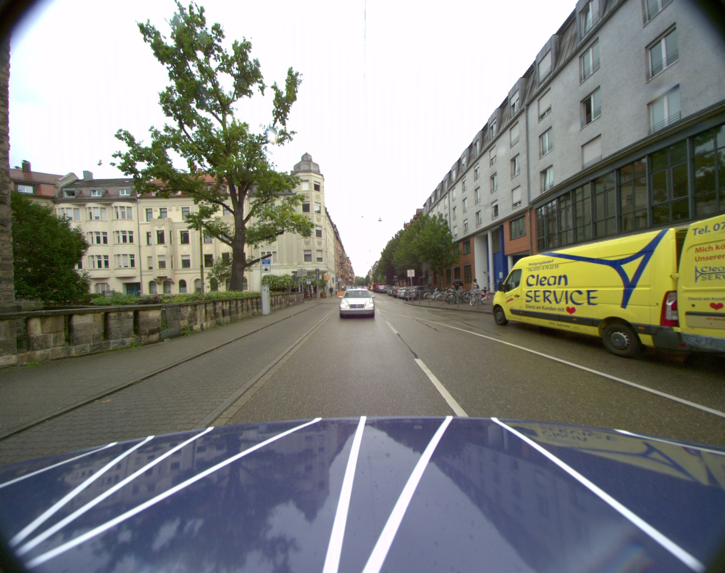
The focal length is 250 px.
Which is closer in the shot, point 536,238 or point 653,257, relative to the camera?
point 653,257

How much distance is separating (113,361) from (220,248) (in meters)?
35.5

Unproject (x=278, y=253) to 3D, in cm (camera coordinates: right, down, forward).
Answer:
(-1274, -530, 3810)

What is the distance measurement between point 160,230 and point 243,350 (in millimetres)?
41428

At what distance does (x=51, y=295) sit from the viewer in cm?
1005

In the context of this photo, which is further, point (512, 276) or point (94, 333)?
point (512, 276)

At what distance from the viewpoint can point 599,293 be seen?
550 centimetres

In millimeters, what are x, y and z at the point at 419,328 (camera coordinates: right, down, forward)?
(2149, 1511, 9793)

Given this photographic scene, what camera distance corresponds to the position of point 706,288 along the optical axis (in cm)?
381

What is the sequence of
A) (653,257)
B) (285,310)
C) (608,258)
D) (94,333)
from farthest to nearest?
(285,310), (94,333), (608,258), (653,257)

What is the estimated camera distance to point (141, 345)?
6819 mm

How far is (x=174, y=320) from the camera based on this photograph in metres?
8.23

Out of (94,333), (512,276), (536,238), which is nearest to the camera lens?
(94,333)

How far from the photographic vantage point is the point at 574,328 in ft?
20.2

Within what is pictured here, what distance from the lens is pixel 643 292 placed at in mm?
4665

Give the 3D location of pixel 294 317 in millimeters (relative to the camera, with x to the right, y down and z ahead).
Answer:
(-3978, 1591, 14514)

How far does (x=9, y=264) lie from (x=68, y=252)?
4449mm

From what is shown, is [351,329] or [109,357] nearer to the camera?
[109,357]

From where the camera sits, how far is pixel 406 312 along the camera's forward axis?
15.7 m

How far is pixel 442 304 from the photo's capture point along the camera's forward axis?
1716 centimetres

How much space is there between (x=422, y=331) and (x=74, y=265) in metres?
15.2

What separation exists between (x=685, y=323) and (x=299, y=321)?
1201cm

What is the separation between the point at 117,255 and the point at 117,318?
43599 millimetres
